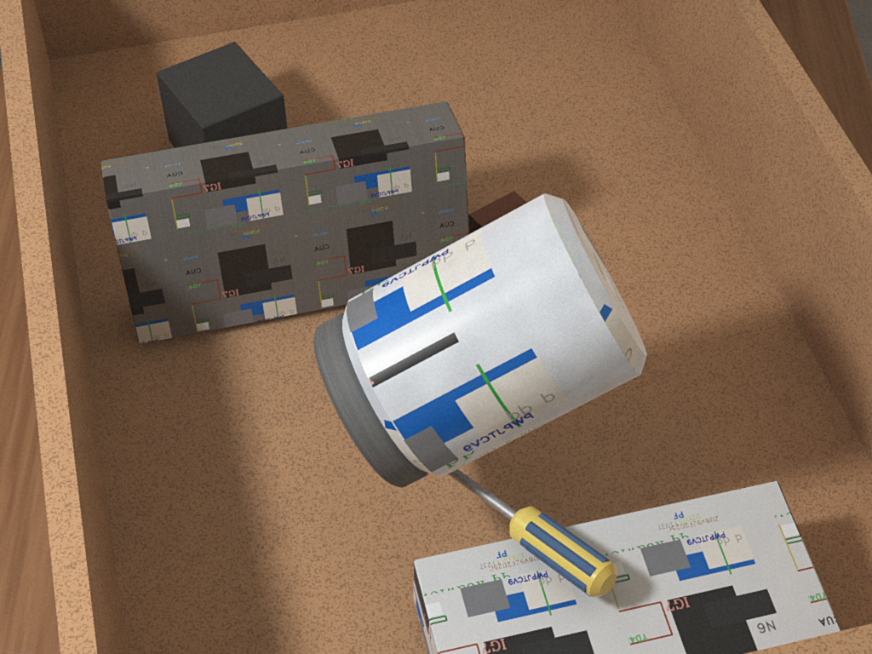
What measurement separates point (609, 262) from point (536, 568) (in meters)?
0.242

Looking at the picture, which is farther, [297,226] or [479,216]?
[479,216]

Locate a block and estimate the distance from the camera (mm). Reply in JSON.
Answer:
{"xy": [219, 98], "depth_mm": 883}

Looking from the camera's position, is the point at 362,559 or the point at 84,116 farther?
the point at 84,116

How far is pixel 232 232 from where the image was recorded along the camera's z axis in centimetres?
79.4

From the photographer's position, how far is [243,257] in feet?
2.643

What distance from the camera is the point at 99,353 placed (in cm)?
82.7

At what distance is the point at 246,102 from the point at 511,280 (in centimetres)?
30.3

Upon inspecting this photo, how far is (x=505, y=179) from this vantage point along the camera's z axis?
0.914 m

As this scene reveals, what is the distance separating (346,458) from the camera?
77.8 centimetres

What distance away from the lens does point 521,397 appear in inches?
25.33

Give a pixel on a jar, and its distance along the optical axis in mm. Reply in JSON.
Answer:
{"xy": [478, 344], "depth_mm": 635}

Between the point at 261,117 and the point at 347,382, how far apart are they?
28.4cm

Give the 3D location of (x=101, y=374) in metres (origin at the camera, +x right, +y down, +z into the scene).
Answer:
(-0.177, 0.025, 0.818)

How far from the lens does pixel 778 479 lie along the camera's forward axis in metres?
0.766

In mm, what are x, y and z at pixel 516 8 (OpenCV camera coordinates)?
(53, -211, 1024)

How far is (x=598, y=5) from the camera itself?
3.363 feet

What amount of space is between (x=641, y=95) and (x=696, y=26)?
76 mm

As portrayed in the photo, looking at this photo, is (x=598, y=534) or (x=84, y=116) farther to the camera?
(x=84, y=116)
